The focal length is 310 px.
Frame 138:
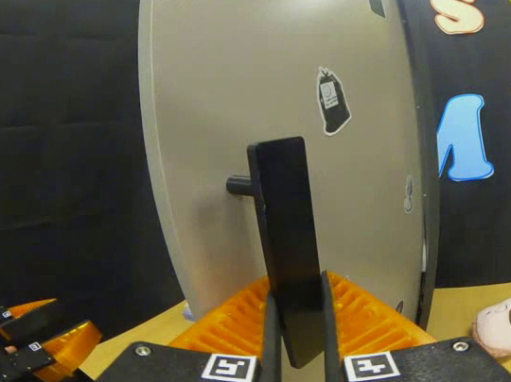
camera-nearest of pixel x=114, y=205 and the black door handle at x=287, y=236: black door handle at x=287, y=236
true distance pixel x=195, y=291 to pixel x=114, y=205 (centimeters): 85.7
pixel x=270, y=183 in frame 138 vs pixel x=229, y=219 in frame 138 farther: pixel x=229, y=219 in frame 138
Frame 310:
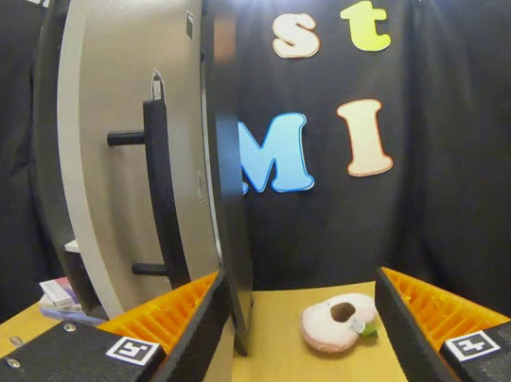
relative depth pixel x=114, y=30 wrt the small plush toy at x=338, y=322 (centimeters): -45.2
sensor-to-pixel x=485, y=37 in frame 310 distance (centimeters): 60.4
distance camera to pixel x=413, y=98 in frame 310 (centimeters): 95.6
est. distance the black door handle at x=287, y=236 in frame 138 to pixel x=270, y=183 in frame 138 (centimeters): 2.9
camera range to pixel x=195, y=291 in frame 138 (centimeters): 13.4
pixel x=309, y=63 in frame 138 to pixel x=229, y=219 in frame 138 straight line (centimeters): 12.2
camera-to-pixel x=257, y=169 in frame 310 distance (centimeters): 103.5
